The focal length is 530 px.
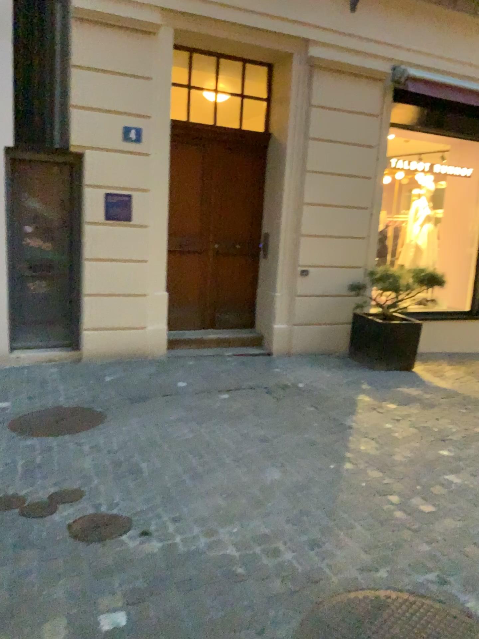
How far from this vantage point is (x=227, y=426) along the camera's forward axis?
3986 mm

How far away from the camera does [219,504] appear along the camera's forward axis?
9.05ft

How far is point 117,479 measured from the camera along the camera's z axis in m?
3.04

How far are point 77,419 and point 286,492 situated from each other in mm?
1873

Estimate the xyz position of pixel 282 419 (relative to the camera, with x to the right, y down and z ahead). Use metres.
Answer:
(0.34, 0.84, 4.21)

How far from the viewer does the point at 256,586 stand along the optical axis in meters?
2.08

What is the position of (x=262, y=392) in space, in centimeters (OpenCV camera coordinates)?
(22, 74, 499)

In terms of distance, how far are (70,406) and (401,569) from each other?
9.76ft

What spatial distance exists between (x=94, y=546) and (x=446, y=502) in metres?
1.85

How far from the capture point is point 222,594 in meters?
2.03

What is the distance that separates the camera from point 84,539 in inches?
94.1

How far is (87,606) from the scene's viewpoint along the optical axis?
75.9 inches

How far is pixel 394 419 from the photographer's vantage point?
4.36 metres

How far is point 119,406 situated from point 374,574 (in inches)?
106

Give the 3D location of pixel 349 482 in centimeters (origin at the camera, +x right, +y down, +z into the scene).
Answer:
(64, 98, 310)

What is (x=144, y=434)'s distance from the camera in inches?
149
